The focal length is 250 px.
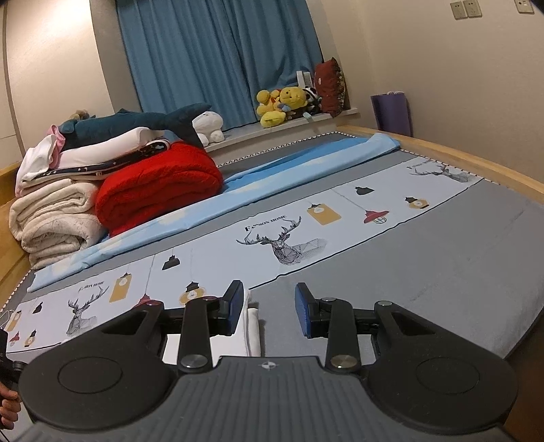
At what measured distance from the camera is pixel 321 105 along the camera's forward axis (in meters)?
1.544

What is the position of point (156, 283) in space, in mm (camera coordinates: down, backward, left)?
(143, -607, 294)

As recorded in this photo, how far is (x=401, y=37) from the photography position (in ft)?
3.256

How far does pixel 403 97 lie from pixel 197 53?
1641mm

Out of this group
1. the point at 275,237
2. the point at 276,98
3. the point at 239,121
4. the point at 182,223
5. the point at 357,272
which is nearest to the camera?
the point at 357,272

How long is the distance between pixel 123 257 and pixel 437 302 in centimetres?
92.4

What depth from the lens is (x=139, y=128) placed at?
0.964 metres

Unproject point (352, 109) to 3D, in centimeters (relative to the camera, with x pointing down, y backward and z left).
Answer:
(-79.7, -149.8, -55.3)

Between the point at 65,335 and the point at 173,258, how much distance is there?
16.18 inches

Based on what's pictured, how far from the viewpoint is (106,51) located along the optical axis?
1.135m

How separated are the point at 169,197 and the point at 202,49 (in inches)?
61.66

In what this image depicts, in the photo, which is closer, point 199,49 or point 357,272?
point 357,272

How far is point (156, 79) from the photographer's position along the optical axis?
5.631 ft

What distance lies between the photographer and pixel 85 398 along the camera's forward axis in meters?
0.035

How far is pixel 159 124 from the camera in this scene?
1053mm

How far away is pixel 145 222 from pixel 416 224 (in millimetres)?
998

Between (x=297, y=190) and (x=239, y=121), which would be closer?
(x=297, y=190)

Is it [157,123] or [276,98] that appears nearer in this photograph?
[157,123]

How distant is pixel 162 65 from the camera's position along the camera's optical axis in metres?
1.680

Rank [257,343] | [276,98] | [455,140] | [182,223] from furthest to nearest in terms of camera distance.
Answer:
[276,98], [455,140], [182,223], [257,343]

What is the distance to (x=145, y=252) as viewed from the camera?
783mm

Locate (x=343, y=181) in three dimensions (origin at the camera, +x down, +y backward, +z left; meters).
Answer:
(-0.168, -0.859, -0.261)

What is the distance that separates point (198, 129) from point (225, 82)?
30.42 inches
